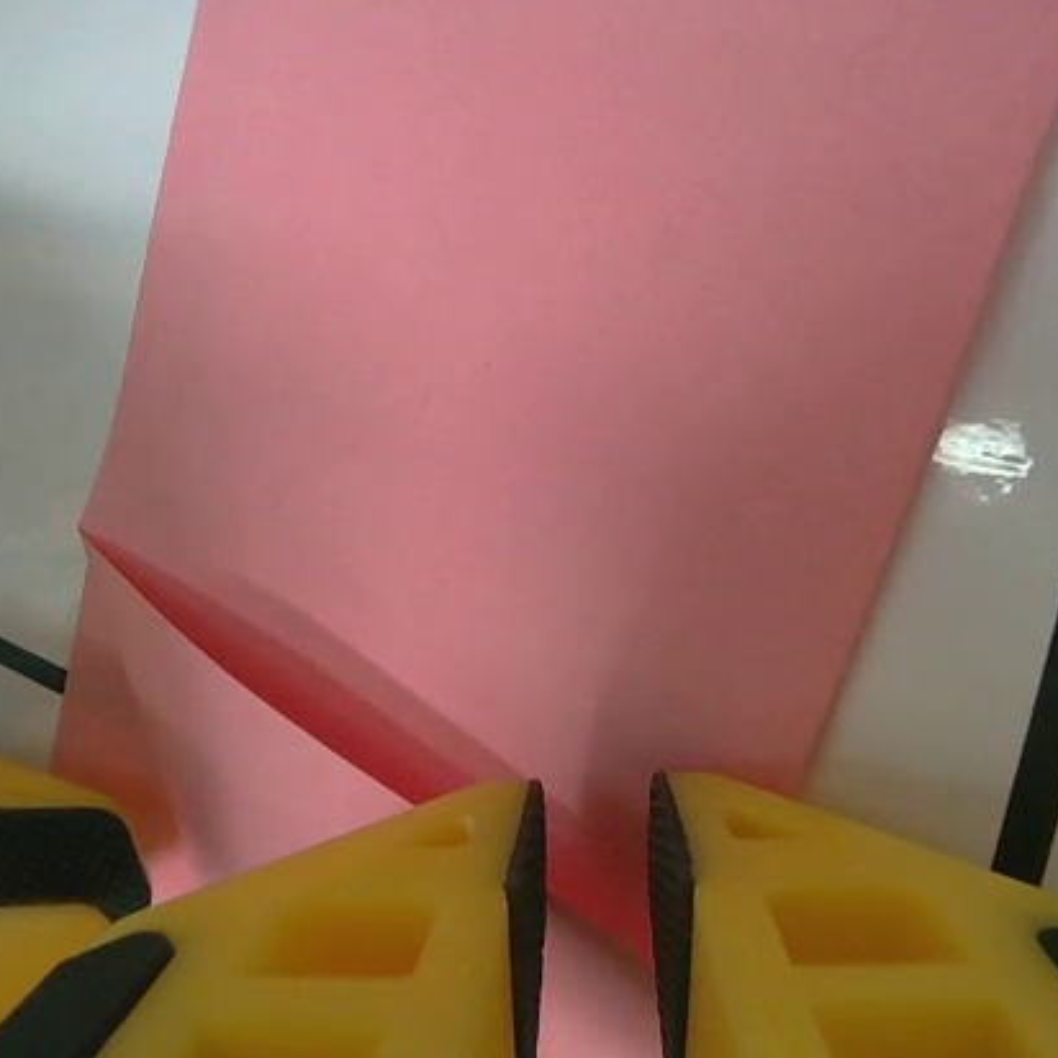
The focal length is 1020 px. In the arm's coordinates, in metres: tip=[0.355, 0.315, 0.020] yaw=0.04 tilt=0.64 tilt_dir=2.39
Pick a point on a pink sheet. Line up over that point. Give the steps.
Pink sheet: at (604, 150)
Spot straight below the gripper: (634, 802)
Offset right in the image: about 0.000 m
Offset up in the image: about 0.063 m
Image right, in the arm's axes = (cos(yaw), sin(yaw)) = (cos(0.04), sin(0.04)) = (0.999, 0.040)
Image up, in the arm's axes = (-sin(yaw), cos(yaw)) = (-0.040, 0.999)
Move = offset right * image right + offset up * image up = 0.000 * (0.999, 0.040) + 0.063 * (-0.040, 0.999) = (-0.003, 0.063) m
Goal = tip + move = (0.355, 0.315) + (-0.003, 0.063) = (0.352, 0.378) m
Distance to move = sqrt((-0.003)^2 + 0.063^2) = 0.063 m
Lined up to begin with (within 0.02 m)? 0.063 >= 0.02, so no
